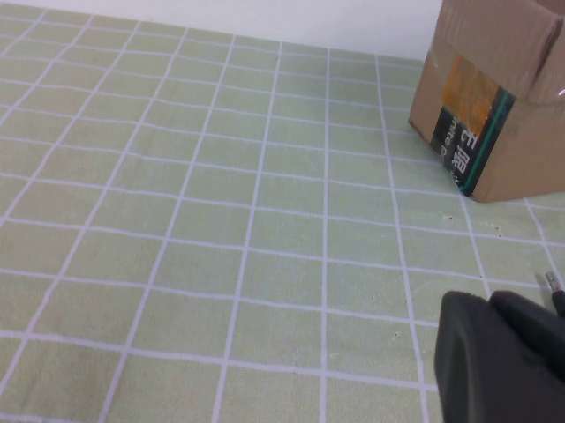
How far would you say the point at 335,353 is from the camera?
0.890ft

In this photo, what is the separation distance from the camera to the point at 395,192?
378mm

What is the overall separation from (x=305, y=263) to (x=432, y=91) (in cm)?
17.0

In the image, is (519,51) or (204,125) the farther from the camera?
(204,125)

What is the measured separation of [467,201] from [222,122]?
0.193 meters

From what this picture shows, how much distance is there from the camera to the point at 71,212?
32.8cm

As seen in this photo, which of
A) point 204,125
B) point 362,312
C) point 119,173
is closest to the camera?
point 362,312

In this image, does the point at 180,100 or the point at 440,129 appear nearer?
the point at 440,129

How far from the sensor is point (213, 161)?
383mm

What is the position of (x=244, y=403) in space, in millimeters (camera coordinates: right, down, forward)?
(-16, 82, 246)

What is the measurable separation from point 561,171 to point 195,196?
0.250 m

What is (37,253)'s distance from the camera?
0.300m

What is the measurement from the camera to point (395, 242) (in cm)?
33.9

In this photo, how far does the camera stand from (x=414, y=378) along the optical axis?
0.265 m

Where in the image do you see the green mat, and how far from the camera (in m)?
(222,219), 0.337 m

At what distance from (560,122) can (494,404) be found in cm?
31.5

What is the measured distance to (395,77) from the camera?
20.17 inches

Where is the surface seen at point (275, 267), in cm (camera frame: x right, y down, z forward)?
(-0.2, 2.6, 31.1)
